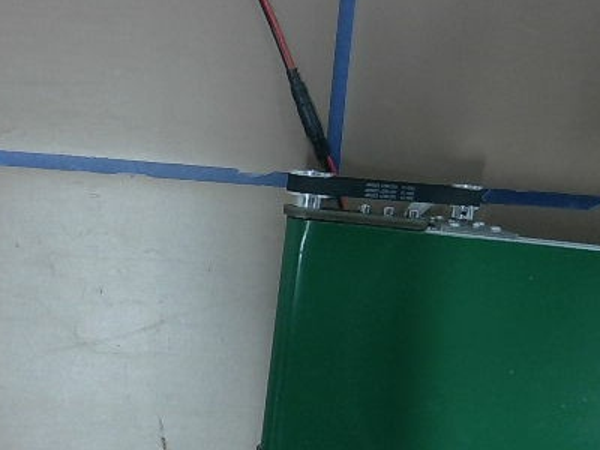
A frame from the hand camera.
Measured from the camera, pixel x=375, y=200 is 423 millimetres away.
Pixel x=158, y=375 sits 477 millimetres from the camera.
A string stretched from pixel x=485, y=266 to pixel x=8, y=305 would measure 312 millimetres.
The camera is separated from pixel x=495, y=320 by 417 millimetres.
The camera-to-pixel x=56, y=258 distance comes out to 459 millimetres.
